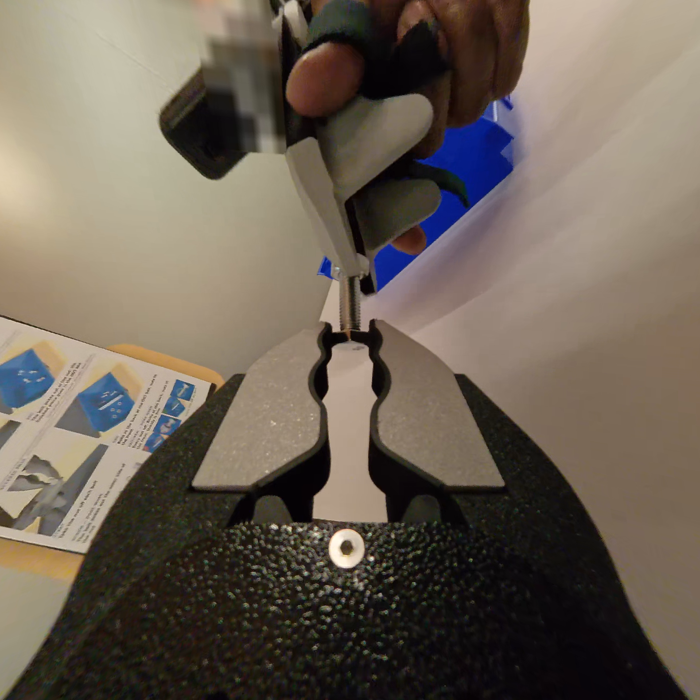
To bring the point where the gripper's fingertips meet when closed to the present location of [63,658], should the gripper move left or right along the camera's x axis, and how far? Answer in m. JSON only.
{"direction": "left", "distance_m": 0.040}

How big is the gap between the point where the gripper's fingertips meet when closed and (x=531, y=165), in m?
0.27

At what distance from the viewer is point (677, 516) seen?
4.23 inches

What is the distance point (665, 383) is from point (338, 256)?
5.90 inches

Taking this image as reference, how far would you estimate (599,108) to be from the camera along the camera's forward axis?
9.04 inches

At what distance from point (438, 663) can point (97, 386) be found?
62.1cm

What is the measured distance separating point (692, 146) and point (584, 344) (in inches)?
4.69

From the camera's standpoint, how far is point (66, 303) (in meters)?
0.54

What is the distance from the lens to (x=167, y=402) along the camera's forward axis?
1.660 feet

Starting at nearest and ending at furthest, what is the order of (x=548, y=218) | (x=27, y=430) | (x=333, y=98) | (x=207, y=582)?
(x=207, y=582) → (x=333, y=98) → (x=548, y=218) → (x=27, y=430)

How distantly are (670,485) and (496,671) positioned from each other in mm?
127

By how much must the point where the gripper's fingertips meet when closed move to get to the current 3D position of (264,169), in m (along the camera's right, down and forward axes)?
(-0.270, -0.558, 0.779)

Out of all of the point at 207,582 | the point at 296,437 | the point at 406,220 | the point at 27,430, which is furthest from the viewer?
the point at 27,430

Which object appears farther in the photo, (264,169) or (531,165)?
(264,169)

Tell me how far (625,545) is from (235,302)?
73.6 centimetres

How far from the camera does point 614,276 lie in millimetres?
164

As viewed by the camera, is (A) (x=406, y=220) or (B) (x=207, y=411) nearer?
(B) (x=207, y=411)

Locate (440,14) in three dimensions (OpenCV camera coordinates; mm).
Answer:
(38, -139, 122)

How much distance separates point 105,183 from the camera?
659mm

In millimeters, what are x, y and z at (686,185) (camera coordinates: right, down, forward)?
(174, -85, 152)

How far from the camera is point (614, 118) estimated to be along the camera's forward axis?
21.2cm

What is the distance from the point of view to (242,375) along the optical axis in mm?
95

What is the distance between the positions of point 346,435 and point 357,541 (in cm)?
32.1

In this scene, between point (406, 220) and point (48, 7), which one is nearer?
point (406, 220)

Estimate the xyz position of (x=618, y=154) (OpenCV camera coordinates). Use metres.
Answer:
(0.179, -0.130, 0.196)

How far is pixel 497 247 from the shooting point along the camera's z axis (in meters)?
0.27

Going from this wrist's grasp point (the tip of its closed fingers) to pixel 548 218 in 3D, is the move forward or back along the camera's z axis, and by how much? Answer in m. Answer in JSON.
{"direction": "forward", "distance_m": 0.083}
